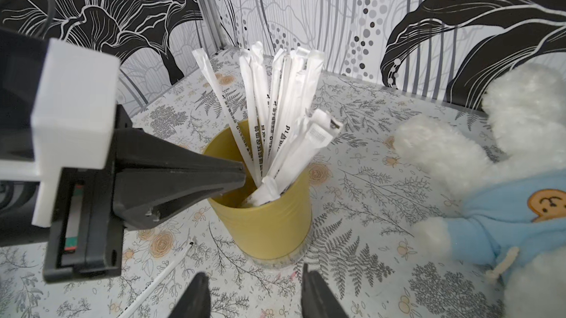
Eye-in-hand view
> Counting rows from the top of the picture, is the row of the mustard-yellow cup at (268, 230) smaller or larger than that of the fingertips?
The row number is smaller for the mustard-yellow cup at (268, 230).
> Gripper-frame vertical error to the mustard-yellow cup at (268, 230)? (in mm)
The gripper should go 99 millimeters down.
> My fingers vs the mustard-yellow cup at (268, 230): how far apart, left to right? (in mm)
Estimate: 11 millimeters right.
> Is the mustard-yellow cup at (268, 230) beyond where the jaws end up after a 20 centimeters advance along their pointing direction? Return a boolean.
false
